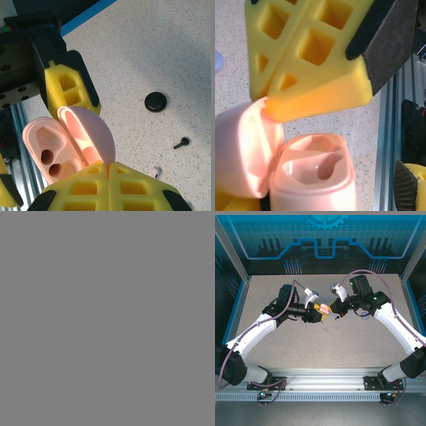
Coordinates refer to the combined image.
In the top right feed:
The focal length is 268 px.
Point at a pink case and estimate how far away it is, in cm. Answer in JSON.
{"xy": [315, 189], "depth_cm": 6.0}
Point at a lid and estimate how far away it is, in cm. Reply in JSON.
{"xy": [236, 151], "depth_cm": 6.3}
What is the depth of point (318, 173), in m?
0.075
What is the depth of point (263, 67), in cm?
9.1
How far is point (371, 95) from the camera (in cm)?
10.0
